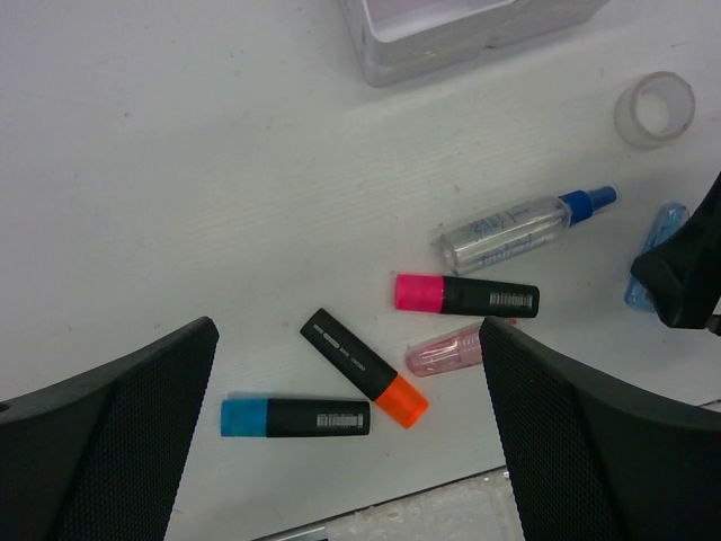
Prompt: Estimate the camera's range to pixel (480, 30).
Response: That's 281 millimetres.

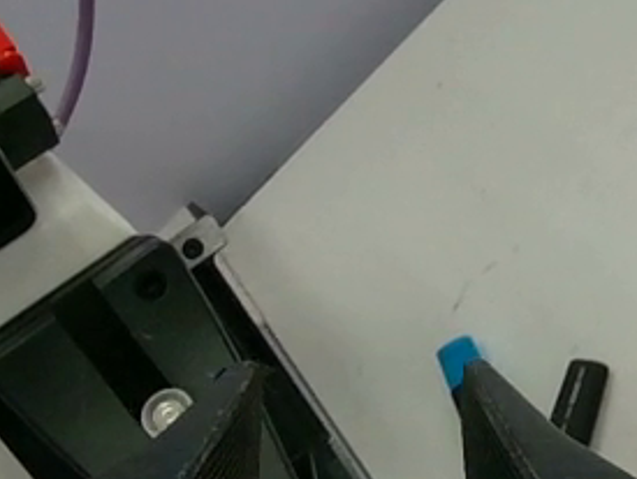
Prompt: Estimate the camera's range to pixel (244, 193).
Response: That's 874 millimetres.

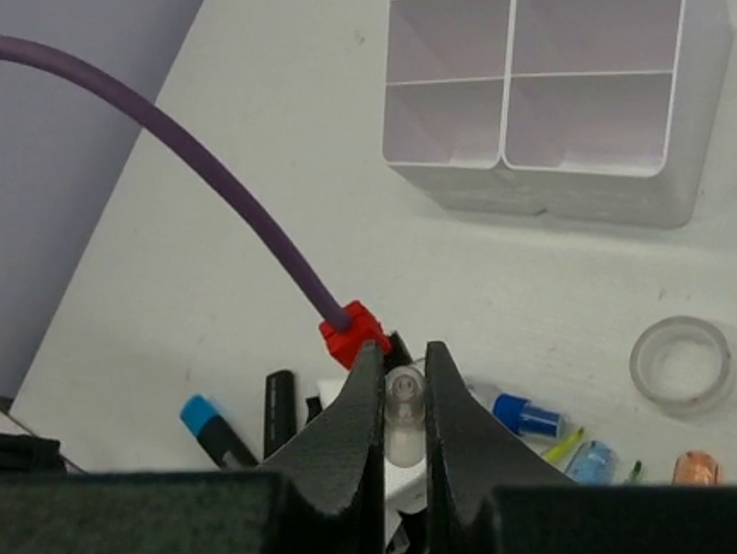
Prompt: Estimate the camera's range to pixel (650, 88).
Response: That's 337 millimetres.

